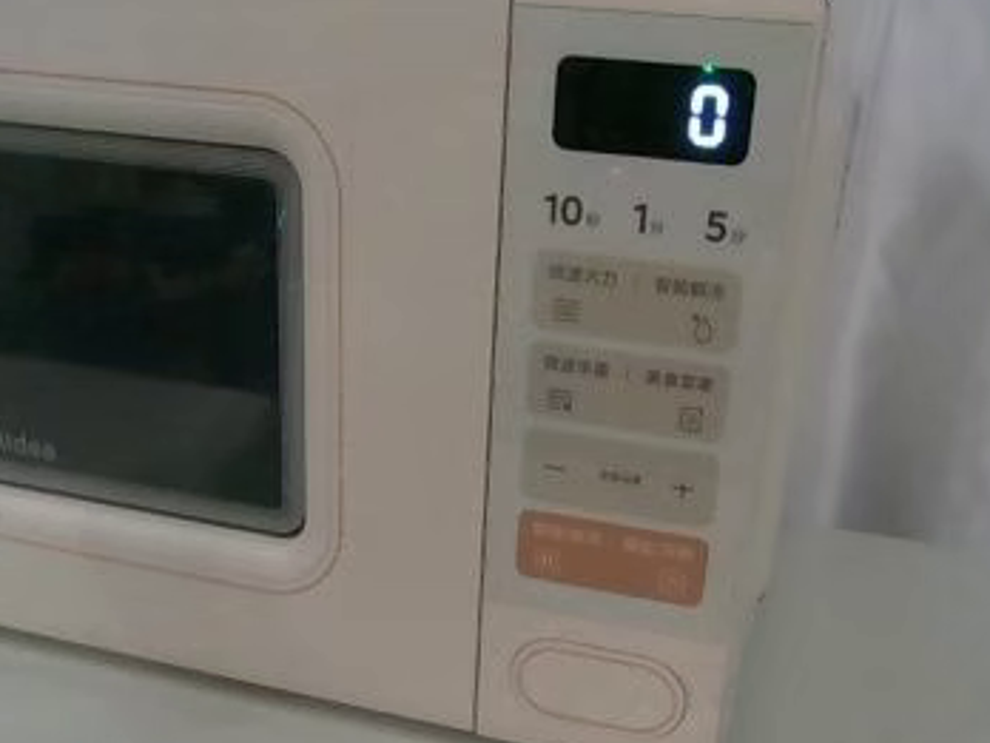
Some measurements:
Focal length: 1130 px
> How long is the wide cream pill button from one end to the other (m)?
0.06 meters
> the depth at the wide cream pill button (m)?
0.36 meters
